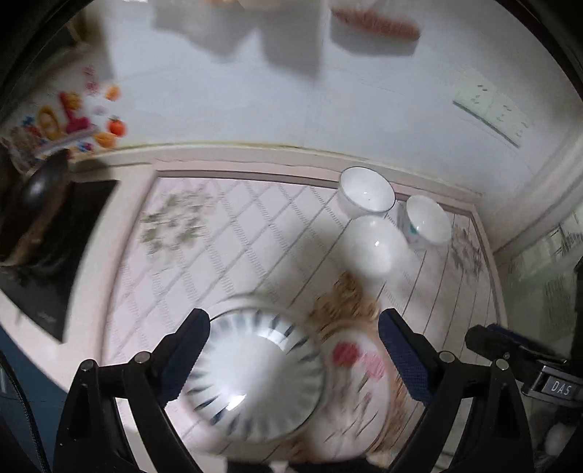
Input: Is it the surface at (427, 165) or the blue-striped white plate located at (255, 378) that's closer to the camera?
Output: The blue-striped white plate located at (255, 378)
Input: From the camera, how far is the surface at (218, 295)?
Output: About 33 cm
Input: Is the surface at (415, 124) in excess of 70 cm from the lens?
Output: No
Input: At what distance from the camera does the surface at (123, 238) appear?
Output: About 35 cm
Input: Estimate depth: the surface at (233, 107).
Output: About 35 cm
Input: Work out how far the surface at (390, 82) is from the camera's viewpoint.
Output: About 28 cm
